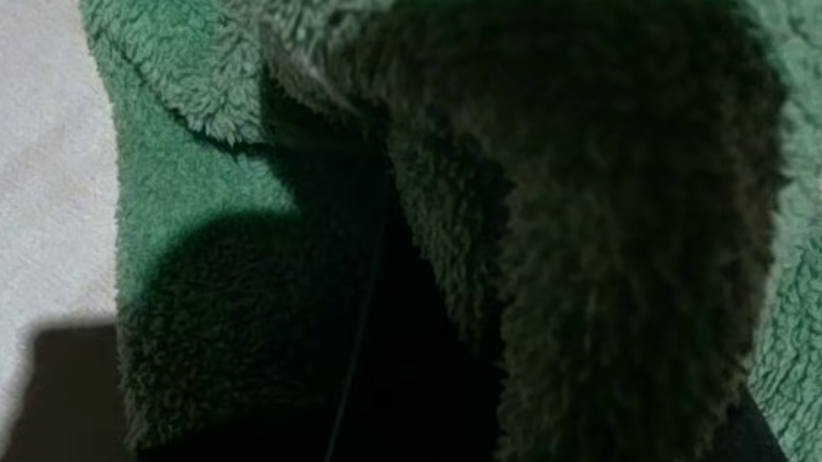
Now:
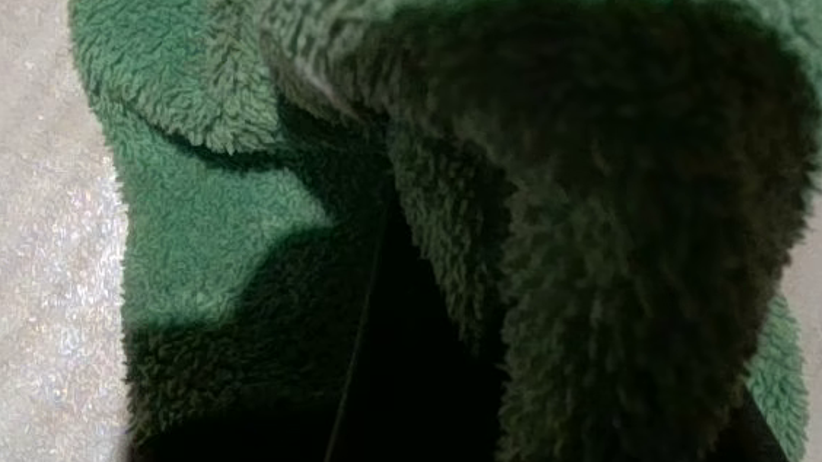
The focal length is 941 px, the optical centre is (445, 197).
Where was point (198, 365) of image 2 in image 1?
moved
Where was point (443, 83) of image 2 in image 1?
on the gripper
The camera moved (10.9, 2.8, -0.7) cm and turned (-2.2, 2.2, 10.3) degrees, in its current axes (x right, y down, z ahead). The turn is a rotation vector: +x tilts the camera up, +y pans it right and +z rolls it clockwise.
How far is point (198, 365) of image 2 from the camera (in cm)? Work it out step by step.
Match in image 1: it moved, so can't triangulate
Depth by eye ≈ 12.7 cm
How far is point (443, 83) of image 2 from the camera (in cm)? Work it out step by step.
Match in image 1: it moves with the camera, so can't triangulate
Depth by eye ≈ 7.2 cm
